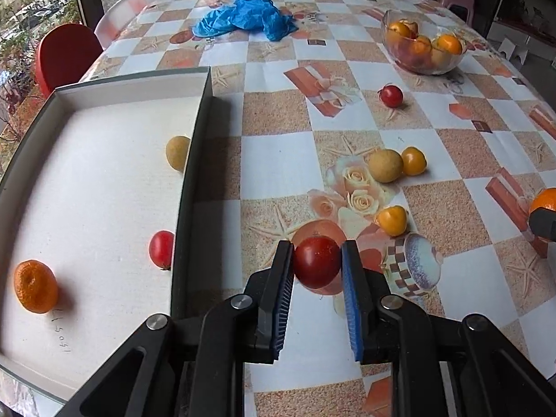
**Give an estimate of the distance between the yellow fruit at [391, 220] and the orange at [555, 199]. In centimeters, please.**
About 12.0 cm.

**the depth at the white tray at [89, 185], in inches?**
Roughly 7.1 in.

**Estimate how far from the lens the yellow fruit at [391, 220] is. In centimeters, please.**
Estimated at 18.2 cm.

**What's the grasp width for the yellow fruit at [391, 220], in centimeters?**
Around 2.0 cm, I'd say.

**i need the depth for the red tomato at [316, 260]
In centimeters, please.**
Roughly 10.8 cm from the viewpoint.

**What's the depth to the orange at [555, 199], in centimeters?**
Depth: 13.8 cm.

